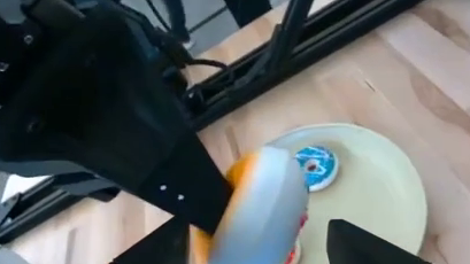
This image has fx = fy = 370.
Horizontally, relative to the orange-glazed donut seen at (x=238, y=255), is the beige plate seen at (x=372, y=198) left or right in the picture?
Right.
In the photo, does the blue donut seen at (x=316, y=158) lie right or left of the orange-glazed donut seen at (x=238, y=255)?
Right.
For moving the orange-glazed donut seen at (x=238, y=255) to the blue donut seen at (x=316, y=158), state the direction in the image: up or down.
Up.
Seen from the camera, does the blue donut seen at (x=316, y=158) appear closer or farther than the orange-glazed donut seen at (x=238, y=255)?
Farther.
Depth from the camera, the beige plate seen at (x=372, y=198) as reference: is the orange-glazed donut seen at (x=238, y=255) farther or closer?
Closer.
